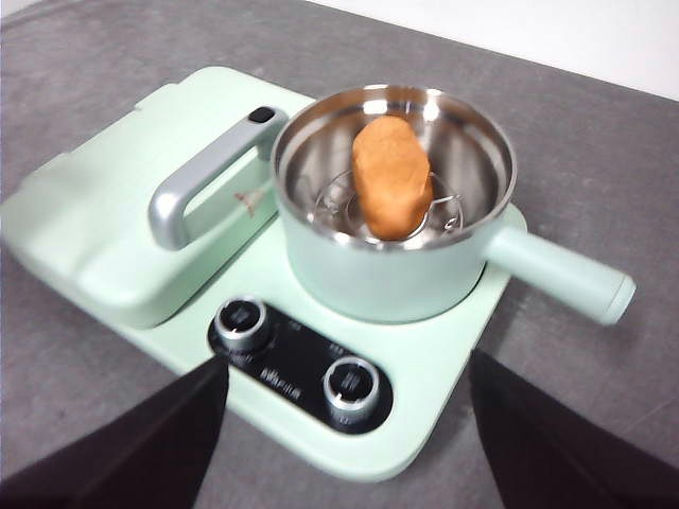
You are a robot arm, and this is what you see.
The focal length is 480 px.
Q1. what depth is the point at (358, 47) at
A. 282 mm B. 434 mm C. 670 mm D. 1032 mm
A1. C

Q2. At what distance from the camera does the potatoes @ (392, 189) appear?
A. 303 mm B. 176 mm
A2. A

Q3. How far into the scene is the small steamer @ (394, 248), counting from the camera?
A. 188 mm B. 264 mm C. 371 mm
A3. B

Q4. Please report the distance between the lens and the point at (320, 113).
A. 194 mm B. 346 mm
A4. B

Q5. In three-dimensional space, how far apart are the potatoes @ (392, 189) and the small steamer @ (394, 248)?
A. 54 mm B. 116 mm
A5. A

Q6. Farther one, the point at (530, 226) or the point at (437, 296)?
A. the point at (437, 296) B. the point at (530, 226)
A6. B

